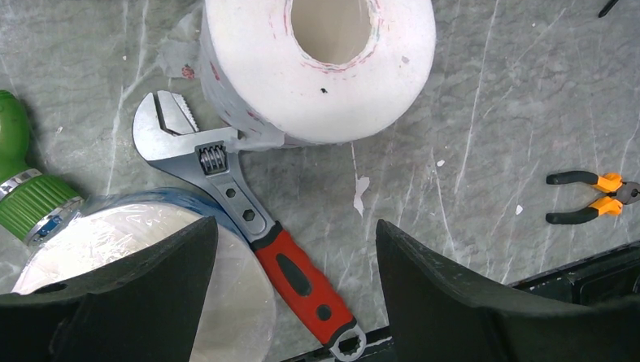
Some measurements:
Input: The spot at column 609, row 206 is how far from the camera, in m? Answer in a sentence.
Output: In camera coordinates, the spot at column 609, row 206 has a depth of 0.380 meters.
Input: The spot at column 401, row 89 is how far from the camera, in m? Answer in a sentence.
Output: In camera coordinates, the spot at column 401, row 89 has a depth of 0.171 meters.
Input: The spot at column 472, row 54 is how far from the camera, in m? Answer in a sentence.
Output: In camera coordinates, the spot at column 472, row 54 has a depth of 0.327 meters.
Input: The spot at column 86, row 185 is how far from the camera, in m? Answer in a sentence.
Output: In camera coordinates, the spot at column 86, row 185 has a depth of 0.227 meters.
Input: The spot at column 153, row 22 is how far from the camera, in m? Answer in a sentence.
Output: In camera coordinates, the spot at column 153, row 22 has a depth of 0.236 meters.
Input: The spot at column 464, row 47 is how far from the camera, in m? Answer in a sentence.
Output: In camera coordinates, the spot at column 464, row 47 has a depth of 0.324 meters.
